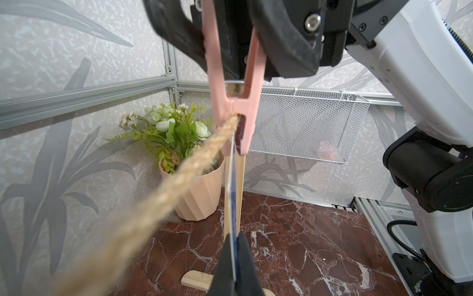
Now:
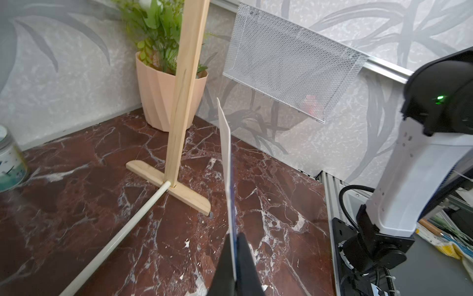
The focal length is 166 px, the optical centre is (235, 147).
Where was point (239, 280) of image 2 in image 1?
on the gripper
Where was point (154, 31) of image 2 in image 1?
[172, 142]
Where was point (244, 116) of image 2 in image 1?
[262, 170]
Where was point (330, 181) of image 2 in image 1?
[368, 207]
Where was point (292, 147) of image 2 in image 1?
[317, 184]
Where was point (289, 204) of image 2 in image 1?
[344, 256]
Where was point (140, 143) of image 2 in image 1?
[182, 246]
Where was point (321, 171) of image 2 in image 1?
[354, 197]
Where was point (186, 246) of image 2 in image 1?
out of view
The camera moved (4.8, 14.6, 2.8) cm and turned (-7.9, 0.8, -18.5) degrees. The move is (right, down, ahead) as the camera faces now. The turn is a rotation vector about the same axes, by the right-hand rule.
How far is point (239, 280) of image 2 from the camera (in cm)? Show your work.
In image 1: it moves with the camera, so can't triangulate
Estimated depth ≈ 6.3 cm
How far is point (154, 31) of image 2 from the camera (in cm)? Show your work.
In image 1: (172, 142)
Lens distortion: small, but non-square pixels can throw off triangulation
Estimated depth ≈ 42.0 cm
